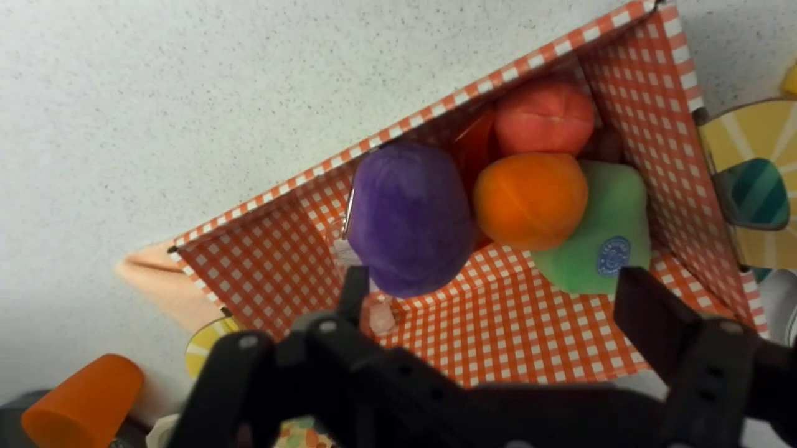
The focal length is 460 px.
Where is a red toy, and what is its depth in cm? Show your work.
Position in the image: (545, 119)
Edge pixels: (494, 117), (596, 119)
Size in pixels = √((596 - 494)² + (119 - 117)²) = 102 px
True size ≈ 5.0 cm
Depth = focal length · true size / size in pixels = 460 · 5.0 / 102 = 22.5 cm
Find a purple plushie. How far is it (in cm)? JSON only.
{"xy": [411, 217], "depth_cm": 20.1}
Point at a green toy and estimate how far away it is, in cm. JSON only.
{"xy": [591, 229], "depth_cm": 25.3}
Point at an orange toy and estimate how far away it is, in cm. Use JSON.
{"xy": [531, 200], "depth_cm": 21.6}
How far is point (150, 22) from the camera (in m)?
0.30
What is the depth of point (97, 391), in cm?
43.7
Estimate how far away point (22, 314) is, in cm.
46.7
